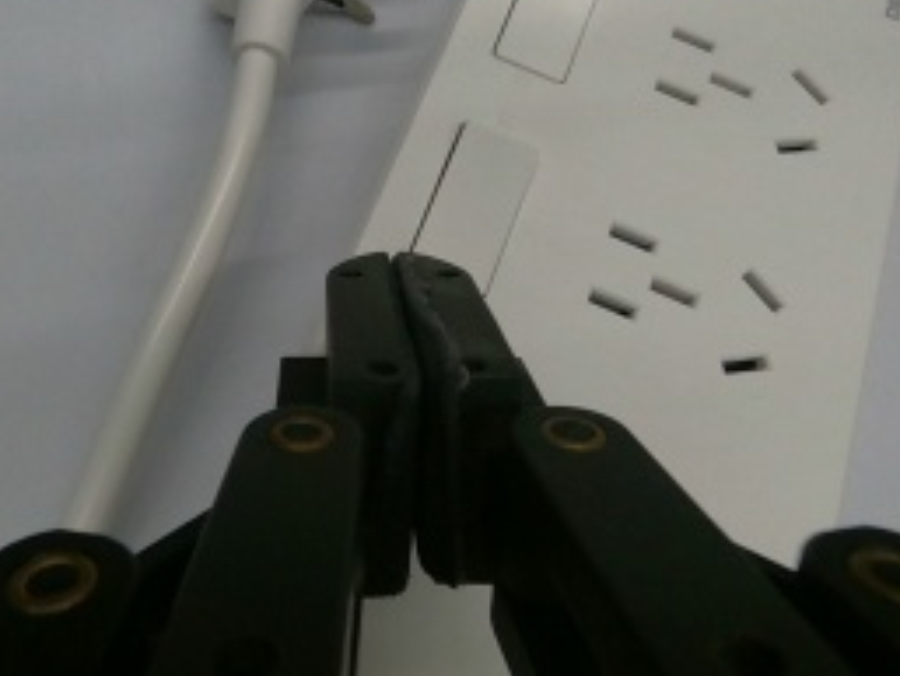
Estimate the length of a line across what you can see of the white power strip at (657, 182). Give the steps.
True size ~ 8.3 cm
Edges: (427, 89), (878, 272)
Size in the image = sqrt((878 - 427)**2 + (272 - 89)**2) = 487 px
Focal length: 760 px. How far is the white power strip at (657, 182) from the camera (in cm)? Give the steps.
Depth = focal length * true size / size in the image = 760 * 8.3 / 487 = 13.0 cm
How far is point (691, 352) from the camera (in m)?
0.12
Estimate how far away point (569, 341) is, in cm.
12.0
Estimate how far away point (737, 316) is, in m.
0.12
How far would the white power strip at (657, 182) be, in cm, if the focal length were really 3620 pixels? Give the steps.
Depth = focal length * true size / size in the image = 3620 * 8.3 / 487 = 61.7 cm
